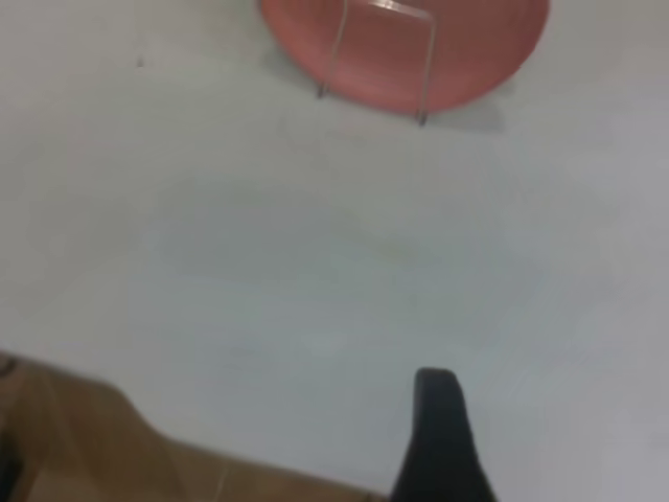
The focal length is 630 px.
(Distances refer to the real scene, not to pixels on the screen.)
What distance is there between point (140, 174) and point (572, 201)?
1.067ft

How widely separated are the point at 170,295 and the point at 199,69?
0.639 feet

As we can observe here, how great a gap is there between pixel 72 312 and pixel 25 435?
85 millimetres

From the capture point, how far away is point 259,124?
1.636 ft

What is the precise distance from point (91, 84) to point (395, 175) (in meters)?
0.250

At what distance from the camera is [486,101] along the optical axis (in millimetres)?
518

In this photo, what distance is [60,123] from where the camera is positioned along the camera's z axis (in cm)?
48.9

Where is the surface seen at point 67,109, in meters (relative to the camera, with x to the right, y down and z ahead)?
(-0.202, -0.113, 0.495)

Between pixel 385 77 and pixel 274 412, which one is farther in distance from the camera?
pixel 385 77

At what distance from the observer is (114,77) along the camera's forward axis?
509mm

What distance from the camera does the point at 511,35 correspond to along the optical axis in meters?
0.482

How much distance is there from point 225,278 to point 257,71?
183mm

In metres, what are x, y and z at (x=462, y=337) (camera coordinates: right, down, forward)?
(0.091, 0.056, 0.436)

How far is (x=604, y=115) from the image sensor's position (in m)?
0.519

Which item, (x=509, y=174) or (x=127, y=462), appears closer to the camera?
(x=127, y=462)

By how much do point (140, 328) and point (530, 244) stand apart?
0.283 metres

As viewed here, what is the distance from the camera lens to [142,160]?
0.480m

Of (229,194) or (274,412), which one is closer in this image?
(274,412)

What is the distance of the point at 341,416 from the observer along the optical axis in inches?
16.13

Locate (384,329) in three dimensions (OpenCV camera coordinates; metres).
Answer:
(0.038, 0.051, 0.435)

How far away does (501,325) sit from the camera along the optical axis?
44.1cm
